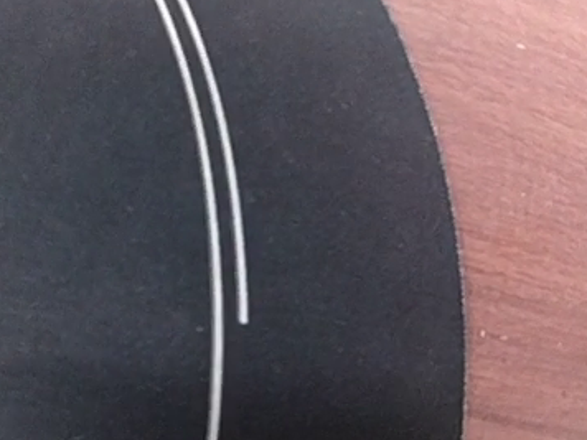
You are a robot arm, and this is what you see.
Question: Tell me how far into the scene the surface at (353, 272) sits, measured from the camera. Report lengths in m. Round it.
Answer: 0.11 meters

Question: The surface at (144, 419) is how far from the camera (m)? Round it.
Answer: 0.10 meters

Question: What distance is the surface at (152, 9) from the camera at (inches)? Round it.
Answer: 5 inches

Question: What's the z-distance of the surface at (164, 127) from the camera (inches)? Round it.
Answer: 5 inches

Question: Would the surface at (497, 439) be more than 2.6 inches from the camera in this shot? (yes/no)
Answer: yes

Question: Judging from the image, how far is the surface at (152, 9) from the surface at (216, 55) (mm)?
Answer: 20 millimeters

